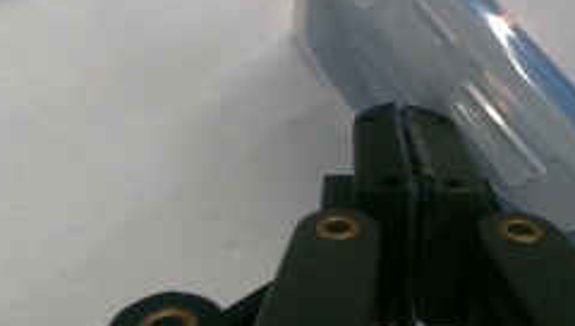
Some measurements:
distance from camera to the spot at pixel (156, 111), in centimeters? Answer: Estimated at 14.7 cm.
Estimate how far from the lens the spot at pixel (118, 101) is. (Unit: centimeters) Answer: About 14.7 cm from the camera.
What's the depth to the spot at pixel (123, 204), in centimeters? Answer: About 13.4 cm.
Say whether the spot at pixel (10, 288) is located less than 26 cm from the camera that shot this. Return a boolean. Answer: True
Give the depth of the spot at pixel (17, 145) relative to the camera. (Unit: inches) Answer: I'd estimate 5.5 in.
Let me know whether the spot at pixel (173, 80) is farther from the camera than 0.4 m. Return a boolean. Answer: False
